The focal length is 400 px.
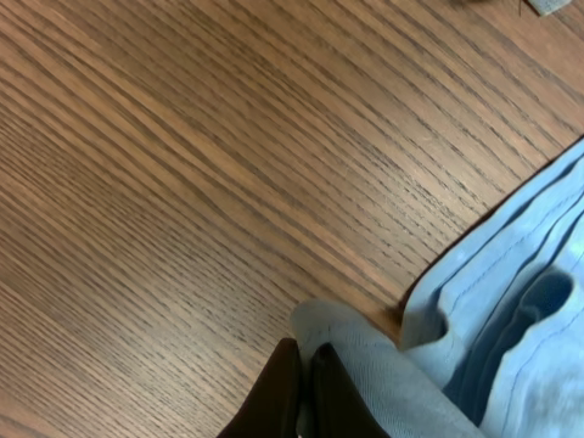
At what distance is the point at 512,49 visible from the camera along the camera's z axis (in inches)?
6.02

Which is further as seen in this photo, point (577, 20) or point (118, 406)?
point (118, 406)

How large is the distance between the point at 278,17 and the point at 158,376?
16.8cm

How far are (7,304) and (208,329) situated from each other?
95mm

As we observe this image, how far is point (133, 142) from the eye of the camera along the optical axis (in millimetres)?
171

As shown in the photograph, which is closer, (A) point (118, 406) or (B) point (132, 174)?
(B) point (132, 174)

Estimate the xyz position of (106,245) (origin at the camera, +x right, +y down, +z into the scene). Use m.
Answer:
(-0.083, 0.012, 0.179)

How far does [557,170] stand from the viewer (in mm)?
159

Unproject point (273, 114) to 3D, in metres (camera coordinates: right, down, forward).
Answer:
(-0.008, -0.043, 0.164)

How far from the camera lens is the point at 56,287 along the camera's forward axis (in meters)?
0.185

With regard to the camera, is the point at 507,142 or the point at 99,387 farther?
the point at 99,387

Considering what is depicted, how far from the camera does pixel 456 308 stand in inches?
6.64

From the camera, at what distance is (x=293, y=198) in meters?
0.170

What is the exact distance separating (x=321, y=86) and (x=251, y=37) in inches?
1.36

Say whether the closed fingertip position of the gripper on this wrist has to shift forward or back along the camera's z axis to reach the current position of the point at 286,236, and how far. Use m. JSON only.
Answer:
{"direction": "forward", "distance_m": 0.077}

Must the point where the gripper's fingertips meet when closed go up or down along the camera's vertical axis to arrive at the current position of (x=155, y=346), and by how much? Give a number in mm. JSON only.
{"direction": "down", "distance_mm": 25}

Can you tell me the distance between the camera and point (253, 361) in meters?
0.184

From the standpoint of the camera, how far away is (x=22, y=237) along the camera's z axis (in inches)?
7.15

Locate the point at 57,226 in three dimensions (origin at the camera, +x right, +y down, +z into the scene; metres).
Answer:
(-0.104, 0.004, 0.179)

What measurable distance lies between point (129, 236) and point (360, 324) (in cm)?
10.9

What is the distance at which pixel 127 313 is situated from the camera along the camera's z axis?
18.4 cm

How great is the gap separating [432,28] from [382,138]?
0.047m

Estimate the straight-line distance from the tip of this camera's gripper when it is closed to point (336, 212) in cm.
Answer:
8.4

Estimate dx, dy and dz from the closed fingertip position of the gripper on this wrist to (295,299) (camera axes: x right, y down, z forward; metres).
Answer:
(-0.001, 0.002, 0.082)

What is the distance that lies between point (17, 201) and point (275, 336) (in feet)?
0.425
